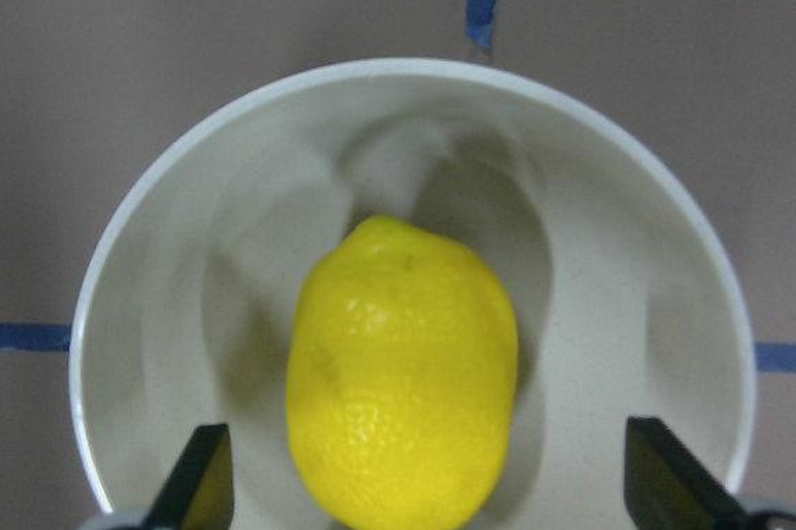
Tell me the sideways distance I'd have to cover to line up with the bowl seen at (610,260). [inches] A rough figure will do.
right 2 inches
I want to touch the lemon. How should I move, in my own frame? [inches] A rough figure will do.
left 0 inches; up 1 inch; back 0 inches
